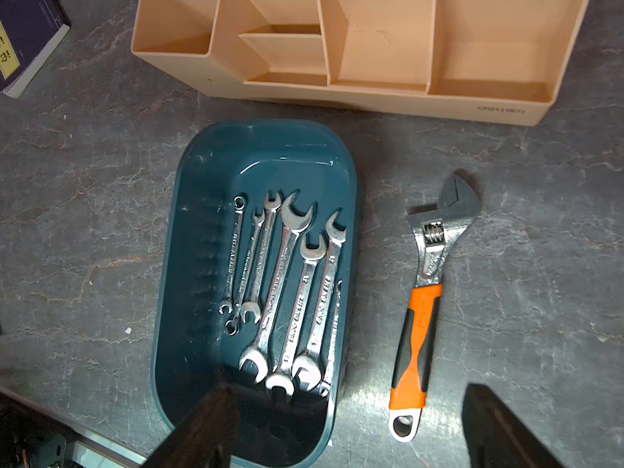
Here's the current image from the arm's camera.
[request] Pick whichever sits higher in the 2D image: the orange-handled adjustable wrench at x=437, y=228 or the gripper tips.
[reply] The orange-handled adjustable wrench at x=437, y=228.
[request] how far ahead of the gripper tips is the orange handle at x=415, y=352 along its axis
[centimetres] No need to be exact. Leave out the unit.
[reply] 13
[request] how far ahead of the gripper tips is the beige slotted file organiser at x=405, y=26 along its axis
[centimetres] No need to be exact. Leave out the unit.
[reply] 25
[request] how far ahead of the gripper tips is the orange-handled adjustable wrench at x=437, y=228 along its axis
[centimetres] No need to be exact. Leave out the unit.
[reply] 18
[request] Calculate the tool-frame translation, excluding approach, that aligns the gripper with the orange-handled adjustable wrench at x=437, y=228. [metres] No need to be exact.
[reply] right: 0.07 and down: 0.04
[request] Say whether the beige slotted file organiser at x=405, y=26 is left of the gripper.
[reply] No.
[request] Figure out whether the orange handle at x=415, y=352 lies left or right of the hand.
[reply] right
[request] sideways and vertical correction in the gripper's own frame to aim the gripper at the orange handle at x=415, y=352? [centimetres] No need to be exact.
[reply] right: 5 and down: 12
